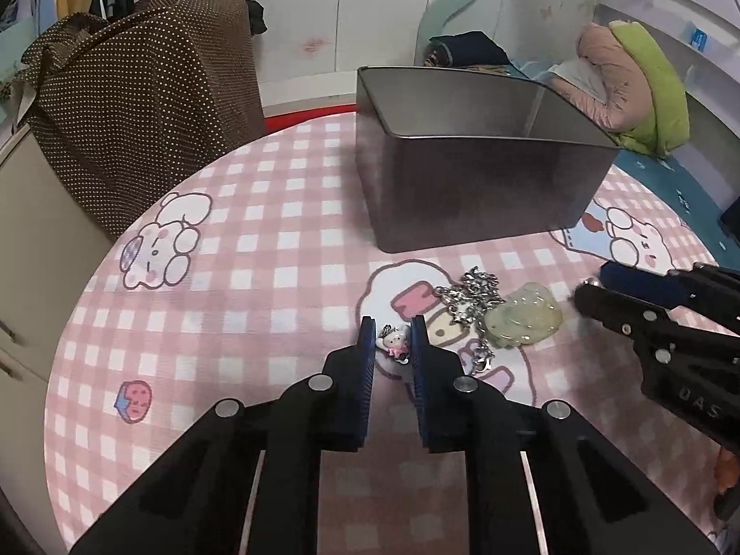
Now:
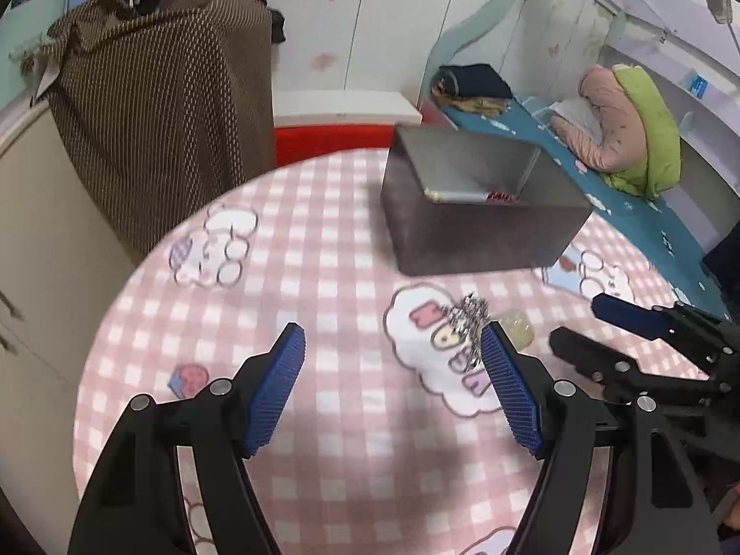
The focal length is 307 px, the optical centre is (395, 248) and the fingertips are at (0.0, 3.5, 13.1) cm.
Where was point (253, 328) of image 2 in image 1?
[198, 333]
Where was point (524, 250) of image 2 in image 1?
[539, 207]
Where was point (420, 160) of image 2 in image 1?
[384, 100]
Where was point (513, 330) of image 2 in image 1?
[534, 312]
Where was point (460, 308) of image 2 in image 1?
[460, 289]
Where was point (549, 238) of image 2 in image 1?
[568, 188]
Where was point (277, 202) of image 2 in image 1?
[235, 182]
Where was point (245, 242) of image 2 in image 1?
[196, 232]
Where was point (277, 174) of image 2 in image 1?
[239, 152]
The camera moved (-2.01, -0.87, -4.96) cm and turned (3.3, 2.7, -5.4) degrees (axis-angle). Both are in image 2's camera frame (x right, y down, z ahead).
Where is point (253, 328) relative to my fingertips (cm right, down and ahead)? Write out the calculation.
In image 1: (198, 333)
Lens distortion: too large to triangulate
Depth ≈ 16.4 cm
Right of the camera ≈ -8.5 cm
Down from the camera ≈ 4.8 cm
Offset = (right, down, depth) − fingertips = (-8.5, 4.8, 16.4) − (0.0, 3.5, 13.1) = (-8.5, 1.3, 3.3) cm
Is that point where the fingertips would close? no
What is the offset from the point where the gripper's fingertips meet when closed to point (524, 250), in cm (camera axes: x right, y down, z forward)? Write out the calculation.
In image 1: (539, 207)
Lens distortion: too large to triangulate
Depth ≈ 21.7 cm
Right of the camera ≈ 9.7 cm
Down from the camera ≈ 0.1 cm
Offset = (right, down, depth) − fingertips = (9.7, 0.1, 21.7) − (0.0, 3.5, 13.1) = (9.7, -3.4, 8.6) cm
Is that point where the fingertips would close? no
